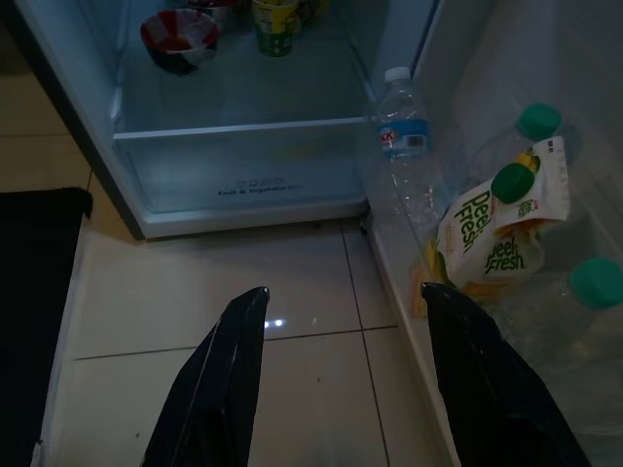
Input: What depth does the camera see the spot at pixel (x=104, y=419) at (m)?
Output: ~0.59 meters
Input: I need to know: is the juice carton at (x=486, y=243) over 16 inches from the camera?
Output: no
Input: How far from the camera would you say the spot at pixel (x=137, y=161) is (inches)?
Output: ~23 inches
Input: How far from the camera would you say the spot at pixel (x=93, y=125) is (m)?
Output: ~0.51 meters
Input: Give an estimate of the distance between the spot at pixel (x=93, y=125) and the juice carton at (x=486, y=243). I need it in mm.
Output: ~490 millimeters
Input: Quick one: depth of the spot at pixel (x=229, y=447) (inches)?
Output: ~3 inches
